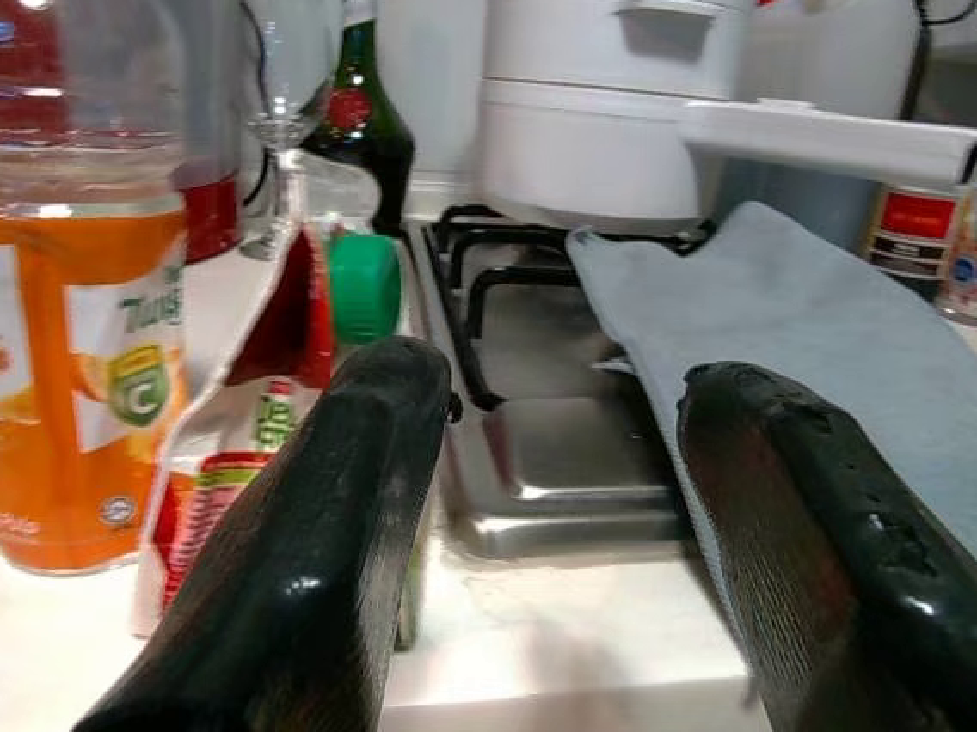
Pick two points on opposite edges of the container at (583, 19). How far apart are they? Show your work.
True size ≈ 17.4 cm
Opposite edges: (487, 11), (742, 33)
Size in the image = √((742 - 487)² + (33 - 11)²) = 256 px
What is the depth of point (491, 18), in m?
0.489
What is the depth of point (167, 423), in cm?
19.0
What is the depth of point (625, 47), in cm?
43.5
